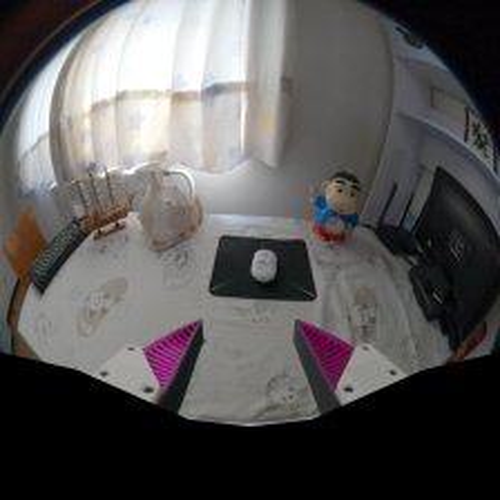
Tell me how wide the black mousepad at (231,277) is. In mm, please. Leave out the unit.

240

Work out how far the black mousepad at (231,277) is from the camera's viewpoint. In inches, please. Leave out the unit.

18.0

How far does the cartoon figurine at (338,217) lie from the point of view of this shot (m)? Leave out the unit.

0.523

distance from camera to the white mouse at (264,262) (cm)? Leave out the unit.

46.0

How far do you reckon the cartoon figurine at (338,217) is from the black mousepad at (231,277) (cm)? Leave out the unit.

34.7

